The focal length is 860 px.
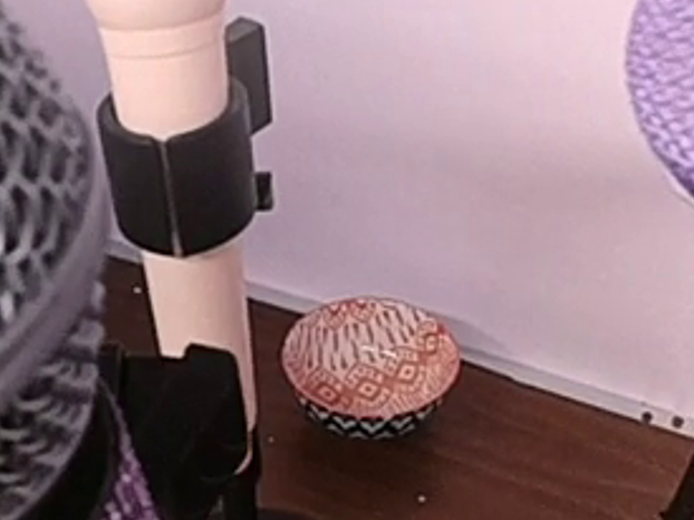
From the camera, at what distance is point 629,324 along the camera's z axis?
23.78 inches

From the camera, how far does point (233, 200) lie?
0.254 m

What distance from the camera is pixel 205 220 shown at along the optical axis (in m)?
0.249

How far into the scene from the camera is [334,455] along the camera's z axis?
0.563m

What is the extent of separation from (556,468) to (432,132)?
0.243 meters

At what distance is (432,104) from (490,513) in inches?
10.77

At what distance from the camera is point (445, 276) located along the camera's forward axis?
0.653 meters

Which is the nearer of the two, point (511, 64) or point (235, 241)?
point (235, 241)

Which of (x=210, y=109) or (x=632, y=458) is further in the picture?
(x=632, y=458)

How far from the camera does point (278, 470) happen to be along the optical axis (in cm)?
54.9

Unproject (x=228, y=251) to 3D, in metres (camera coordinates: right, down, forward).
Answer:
(-0.037, -0.003, 0.266)

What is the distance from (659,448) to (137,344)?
1.313 feet

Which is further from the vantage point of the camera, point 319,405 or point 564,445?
point 564,445

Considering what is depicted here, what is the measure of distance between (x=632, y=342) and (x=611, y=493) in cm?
12.0

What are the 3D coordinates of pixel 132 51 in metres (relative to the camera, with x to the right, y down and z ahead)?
(-0.057, -0.058, 0.225)

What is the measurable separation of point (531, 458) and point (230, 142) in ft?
1.298

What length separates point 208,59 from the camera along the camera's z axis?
9.22 inches

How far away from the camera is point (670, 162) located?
0.119 m

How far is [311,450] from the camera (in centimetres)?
56.4

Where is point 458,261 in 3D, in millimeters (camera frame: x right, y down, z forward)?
(83, 1, 641)

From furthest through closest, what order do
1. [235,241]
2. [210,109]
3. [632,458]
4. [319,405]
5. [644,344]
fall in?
[644,344] → [632,458] → [319,405] → [235,241] → [210,109]

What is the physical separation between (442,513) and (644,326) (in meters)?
0.205

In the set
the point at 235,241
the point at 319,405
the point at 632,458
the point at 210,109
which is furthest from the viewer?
the point at 632,458
